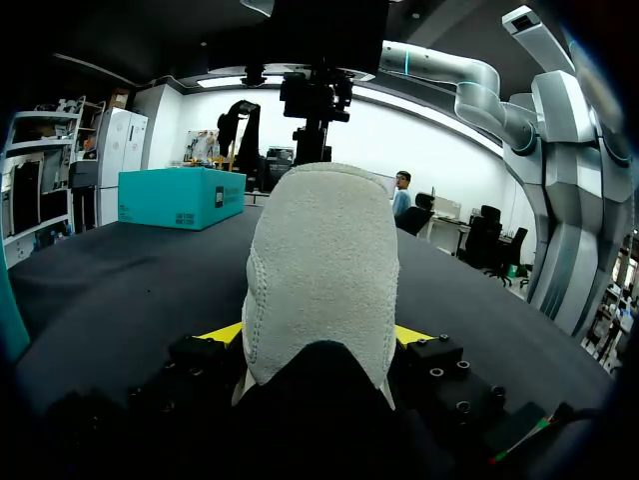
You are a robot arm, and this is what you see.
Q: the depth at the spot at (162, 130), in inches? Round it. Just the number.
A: 92
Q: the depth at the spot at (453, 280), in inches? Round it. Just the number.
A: 13
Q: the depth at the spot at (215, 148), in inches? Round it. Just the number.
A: 113
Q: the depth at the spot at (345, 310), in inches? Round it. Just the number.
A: 3
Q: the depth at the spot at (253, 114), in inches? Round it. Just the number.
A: 78
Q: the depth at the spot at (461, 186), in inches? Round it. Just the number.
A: 126
